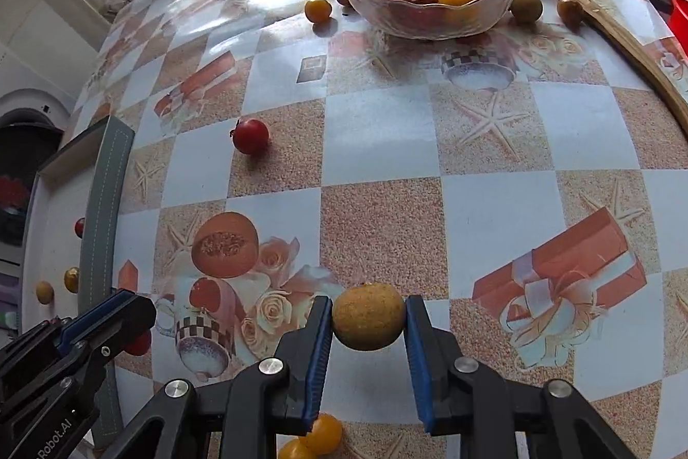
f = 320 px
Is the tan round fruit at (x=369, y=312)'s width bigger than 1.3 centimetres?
yes
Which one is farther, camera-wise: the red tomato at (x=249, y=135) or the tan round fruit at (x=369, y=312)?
the red tomato
